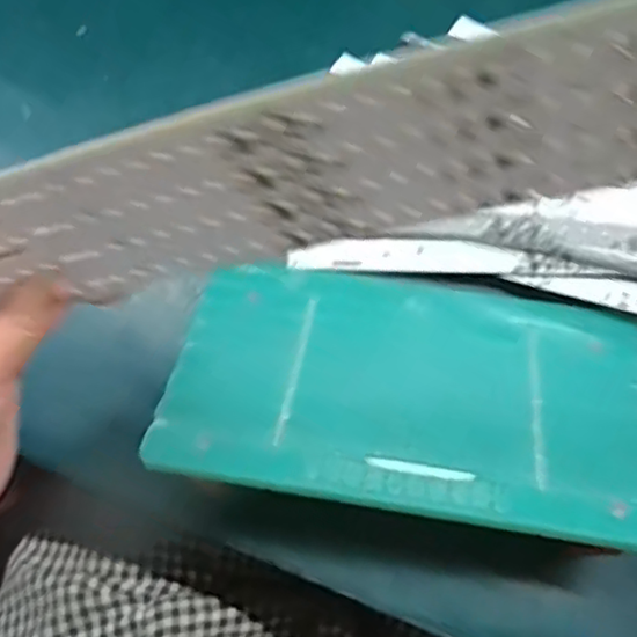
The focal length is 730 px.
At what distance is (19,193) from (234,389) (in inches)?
5.80

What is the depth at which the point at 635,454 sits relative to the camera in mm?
342

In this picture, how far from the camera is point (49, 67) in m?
0.50

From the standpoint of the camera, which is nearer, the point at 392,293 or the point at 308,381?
the point at 308,381

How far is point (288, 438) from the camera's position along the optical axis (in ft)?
1.12

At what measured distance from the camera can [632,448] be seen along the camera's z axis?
0.34 m

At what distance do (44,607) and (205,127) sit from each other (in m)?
0.38

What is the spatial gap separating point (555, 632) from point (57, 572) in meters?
0.32

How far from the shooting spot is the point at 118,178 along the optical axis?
0.24 metres

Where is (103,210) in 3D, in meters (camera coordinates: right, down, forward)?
(-0.075, -0.038, 0.255)

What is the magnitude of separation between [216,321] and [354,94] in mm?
200

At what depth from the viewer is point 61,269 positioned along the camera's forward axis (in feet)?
0.93

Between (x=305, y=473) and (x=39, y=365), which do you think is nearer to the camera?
(x=305, y=473)

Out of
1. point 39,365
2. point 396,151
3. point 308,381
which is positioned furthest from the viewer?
point 39,365

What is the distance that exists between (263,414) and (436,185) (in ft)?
0.51

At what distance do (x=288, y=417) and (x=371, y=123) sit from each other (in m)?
0.17

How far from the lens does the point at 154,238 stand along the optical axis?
268 mm

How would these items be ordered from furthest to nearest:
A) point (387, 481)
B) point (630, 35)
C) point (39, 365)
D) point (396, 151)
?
point (39, 365) → point (387, 481) → point (396, 151) → point (630, 35)

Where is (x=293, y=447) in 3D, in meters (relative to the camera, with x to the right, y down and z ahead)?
(-0.011, 0.059, 0.339)

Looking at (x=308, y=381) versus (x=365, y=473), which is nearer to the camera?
(x=365, y=473)

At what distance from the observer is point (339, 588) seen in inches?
15.17

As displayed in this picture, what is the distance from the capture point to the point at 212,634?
469 millimetres

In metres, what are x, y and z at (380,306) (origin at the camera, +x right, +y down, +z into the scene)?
(0.034, -0.007, 0.404)
